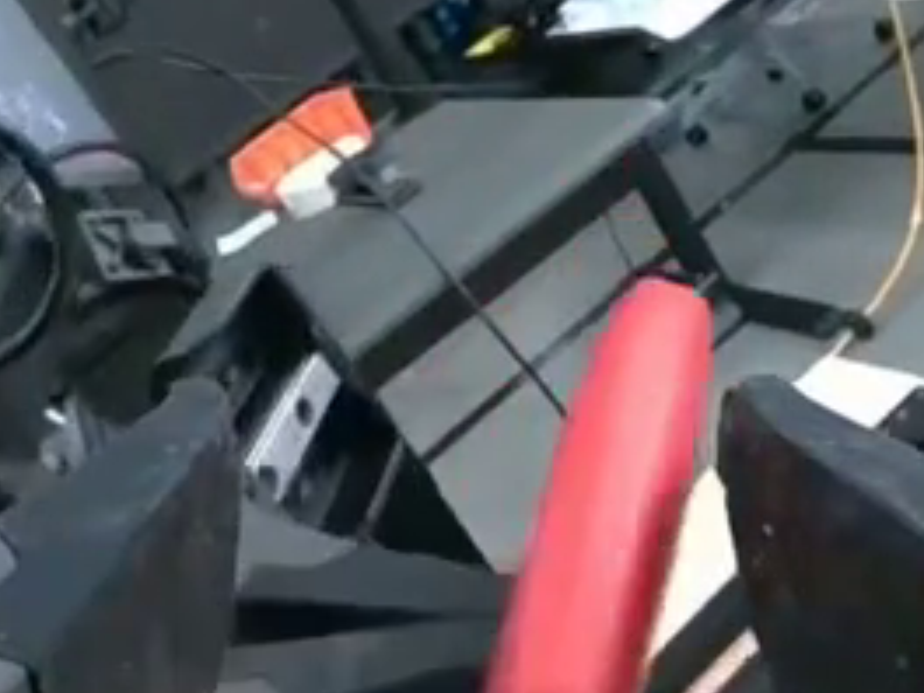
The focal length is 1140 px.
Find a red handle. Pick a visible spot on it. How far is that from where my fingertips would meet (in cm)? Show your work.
Where the fingertips would meet: at (488, 424), depth ≈ 10.9 cm
Red handle: at (614, 516), depth ≈ 10.8 cm
Ahead = object depth - fingertip depth = 10.8 - 10.9 = -0.1 cm
Right of the fingertips ≈ 1.2 cm
Down from the fingertips ≈ 0.9 cm
Distance = √(ahead² + right² + down²) = √((-0.1)² + 1.2² + 0.9²) = 1.5 cm
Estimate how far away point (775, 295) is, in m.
2.435
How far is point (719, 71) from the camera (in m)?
3.540
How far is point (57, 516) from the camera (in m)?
0.076
